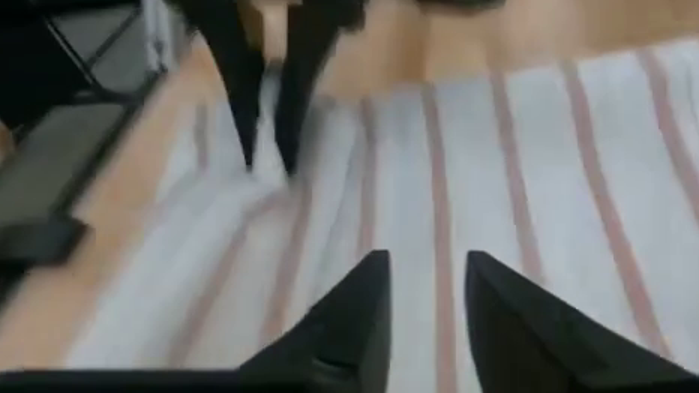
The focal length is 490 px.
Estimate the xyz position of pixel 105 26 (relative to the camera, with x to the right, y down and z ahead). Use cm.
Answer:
(-125.7, -88.4, 258.2)

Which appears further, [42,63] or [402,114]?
[42,63]

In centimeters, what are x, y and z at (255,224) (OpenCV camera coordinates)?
(-4.2, 1.3, 22.7)

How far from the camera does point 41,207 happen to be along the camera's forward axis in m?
0.276

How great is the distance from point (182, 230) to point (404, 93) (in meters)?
0.132

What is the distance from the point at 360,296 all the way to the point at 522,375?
28mm

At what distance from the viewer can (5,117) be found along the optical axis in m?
2.075

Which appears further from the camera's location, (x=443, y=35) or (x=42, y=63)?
(x=42, y=63)

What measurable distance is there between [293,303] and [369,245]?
0.038 meters

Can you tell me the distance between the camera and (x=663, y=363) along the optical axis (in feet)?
0.192

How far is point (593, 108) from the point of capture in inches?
8.59

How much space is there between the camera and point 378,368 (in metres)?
0.078

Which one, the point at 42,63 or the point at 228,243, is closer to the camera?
the point at 228,243

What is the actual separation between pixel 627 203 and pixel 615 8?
143 millimetres

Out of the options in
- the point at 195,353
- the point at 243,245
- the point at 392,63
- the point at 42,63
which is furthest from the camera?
the point at 42,63

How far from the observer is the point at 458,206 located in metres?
0.202

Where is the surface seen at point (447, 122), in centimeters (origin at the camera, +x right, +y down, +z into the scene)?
(4.9, -3.7, 23.7)

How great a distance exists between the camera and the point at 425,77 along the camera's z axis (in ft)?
0.870

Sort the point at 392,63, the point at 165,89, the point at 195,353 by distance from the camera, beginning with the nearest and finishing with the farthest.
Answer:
the point at 195,353 < the point at 392,63 < the point at 165,89

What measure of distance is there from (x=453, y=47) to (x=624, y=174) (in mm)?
128

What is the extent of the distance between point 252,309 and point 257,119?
8.1 cm

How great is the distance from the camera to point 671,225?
0.171m

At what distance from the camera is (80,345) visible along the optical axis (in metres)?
0.208
